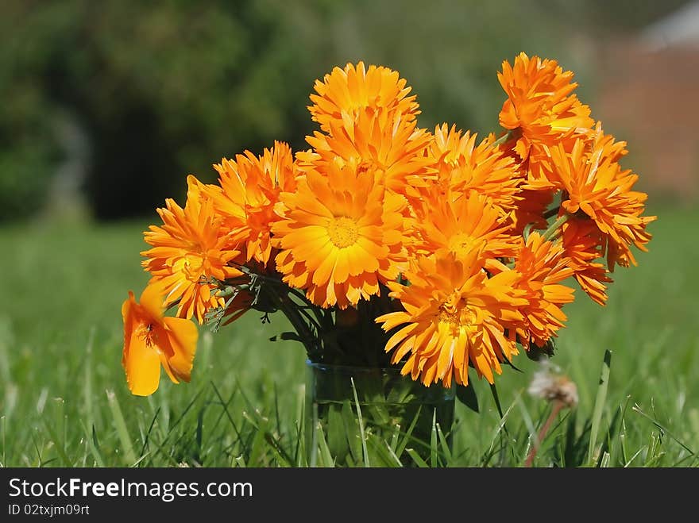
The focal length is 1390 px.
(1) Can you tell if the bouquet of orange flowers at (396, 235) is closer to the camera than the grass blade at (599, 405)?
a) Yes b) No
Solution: a) Yes
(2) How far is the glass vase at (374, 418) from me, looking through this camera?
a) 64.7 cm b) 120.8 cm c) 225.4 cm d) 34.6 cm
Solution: a) 64.7 cm
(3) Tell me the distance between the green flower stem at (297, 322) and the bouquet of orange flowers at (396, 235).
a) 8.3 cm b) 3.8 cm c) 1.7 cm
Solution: a) 8.3 cm
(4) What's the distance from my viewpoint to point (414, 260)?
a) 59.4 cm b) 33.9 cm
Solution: a) 59.4 cm
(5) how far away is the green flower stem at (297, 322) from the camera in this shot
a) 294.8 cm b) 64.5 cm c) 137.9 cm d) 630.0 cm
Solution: b) 64.5 cm
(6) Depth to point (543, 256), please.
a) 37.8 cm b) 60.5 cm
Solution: b) 60.5 cm
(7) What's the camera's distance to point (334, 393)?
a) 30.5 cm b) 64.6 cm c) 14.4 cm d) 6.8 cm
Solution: b) 64.6 cm
